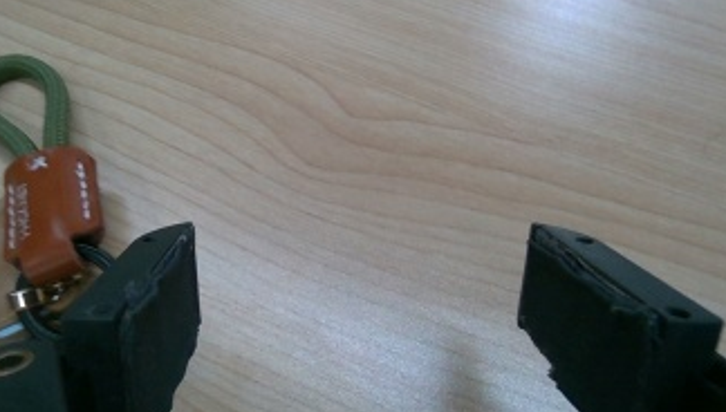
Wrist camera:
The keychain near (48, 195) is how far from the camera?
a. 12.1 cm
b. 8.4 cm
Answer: a
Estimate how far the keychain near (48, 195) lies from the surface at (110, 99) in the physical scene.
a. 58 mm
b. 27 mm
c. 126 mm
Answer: a
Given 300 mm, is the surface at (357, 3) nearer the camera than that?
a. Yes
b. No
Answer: a
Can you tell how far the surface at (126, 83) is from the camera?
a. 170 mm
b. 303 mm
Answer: a
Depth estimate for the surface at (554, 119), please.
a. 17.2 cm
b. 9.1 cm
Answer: a
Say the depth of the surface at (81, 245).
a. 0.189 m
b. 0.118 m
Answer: b
